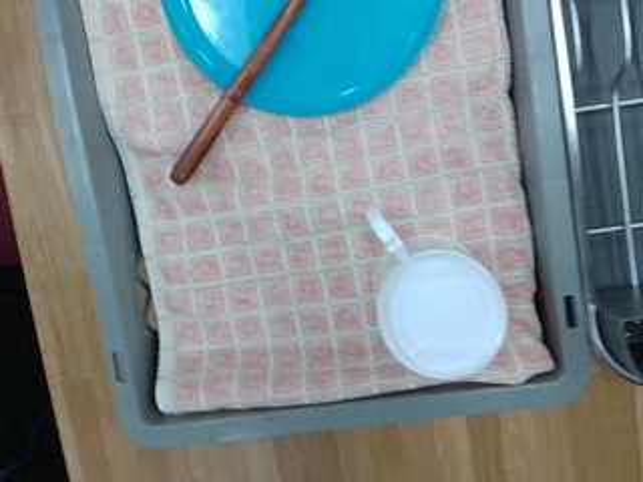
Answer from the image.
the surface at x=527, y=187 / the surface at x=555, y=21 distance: 10 centimeters
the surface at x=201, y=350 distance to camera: 42 centimeters
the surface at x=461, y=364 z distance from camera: 32 centimeters
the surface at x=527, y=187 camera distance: 38 centimeters
